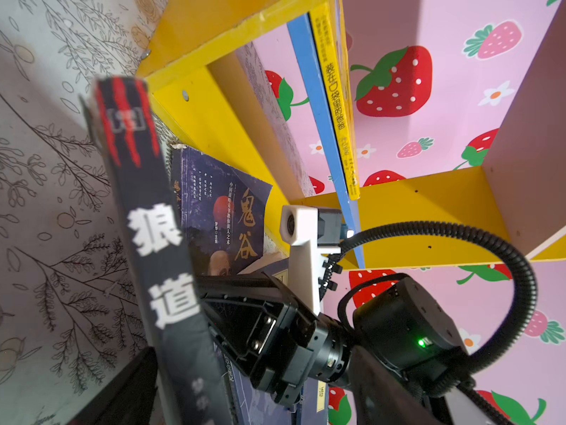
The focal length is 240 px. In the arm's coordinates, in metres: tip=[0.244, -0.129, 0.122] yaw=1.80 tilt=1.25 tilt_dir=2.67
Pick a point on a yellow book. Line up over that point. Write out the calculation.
Yellow book: at (326, 15)
Where the gripper would land: (80, 347)
Error right in the picture ≈ 0.015 m
Error up in the picture ≈ 0.181 m
Picture right, in the arm's axes = (cos(yaw), sin(yaw)) = (cos(1.80), sin(1.80)) = (-0.227, 0.974)
Picture up, in the arm's axes = (-sin(yaw), cos(yaw)) = (-0.974, -0.227)
Move = error right × picture right + error up × picture up = 0.015 × (-0.227, 0.974) + 0.181 × (-0.974, -0.227) = (-0.180, -0.026) m
Target = tip + move = (0.244, -0.129) + (-0.180, -0.026) = (0.064, -0.155) m
Distance to move = √((-0.180)² + (-0.026)²) = 0.182 m
Lined up already (within 0.02 m)? 0.182 ≥ 0.02, so no
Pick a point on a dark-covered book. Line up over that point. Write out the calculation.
Dark-covered book: at (223, 197)
Where the gripper would land: (80, 347)
Error right in the picture ≈ 0.107 m
Error up in the picture ≈ 0.133 m
Picture right, in the arm's axes = (cos(yaw), sin(yaw)) = (cos(1.80), sin(1.80)) = (-0.227, 0.974)
Picture up, in the arm's axes = (-sin(yaw), cos(yaw)) = (-0.974, -0.227)
Move = error right × picture right + error up × picture up = 0.107 × (-0.227, 0.974) + 0.133 × (-0.974, -0.227) = (-0.154, 0.074) m
Target = tip + move = (0.244, -0.129) + (-0.154, 0.074) = (0.090, -0.055) m
Distance to move = √((-0.154)² + 0.074²) = 0.171 m
Lined up already (within 0.02 m)? 0.171 ≥ 0.02, so no
